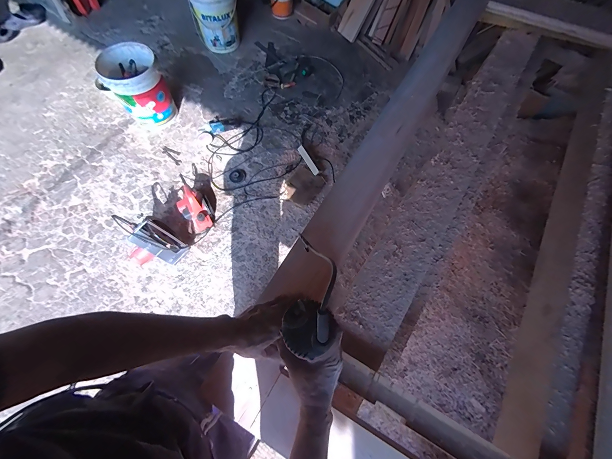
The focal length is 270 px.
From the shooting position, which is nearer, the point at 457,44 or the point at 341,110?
the point at 457,44

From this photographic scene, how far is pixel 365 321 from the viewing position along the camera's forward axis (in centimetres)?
62.3

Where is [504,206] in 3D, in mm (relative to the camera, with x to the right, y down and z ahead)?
(862, -100, 1188)

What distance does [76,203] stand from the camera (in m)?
1.48

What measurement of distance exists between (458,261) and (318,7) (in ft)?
7.53

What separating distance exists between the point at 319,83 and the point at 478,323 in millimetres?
1772

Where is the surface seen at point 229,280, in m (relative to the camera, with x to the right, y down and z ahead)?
(-0.380, 0.255, 1.355)

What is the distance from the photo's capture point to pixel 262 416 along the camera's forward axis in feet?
1.60

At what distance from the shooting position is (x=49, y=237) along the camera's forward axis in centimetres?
139.1

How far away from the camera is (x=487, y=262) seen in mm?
1079

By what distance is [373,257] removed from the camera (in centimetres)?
69.8

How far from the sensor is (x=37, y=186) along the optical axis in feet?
4.89

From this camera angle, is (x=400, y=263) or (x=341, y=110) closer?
(x=400, y=263)

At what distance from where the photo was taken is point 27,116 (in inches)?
68.12

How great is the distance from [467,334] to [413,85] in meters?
0.93

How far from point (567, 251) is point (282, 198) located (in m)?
1.19

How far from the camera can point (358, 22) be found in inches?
84.56

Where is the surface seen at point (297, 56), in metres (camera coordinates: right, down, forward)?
(-0.063, -1.298, 2.054)

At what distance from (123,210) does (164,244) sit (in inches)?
15.88

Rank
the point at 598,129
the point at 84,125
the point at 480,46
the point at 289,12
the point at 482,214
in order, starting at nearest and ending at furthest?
the point at 598,129 < the point at 482,214 < the point at 84,125 < the point at 480,46 < the point at 289,12

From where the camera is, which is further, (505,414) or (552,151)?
(552,151)

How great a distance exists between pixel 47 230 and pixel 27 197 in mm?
246

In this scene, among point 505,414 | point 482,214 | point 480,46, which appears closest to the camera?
point 505,414
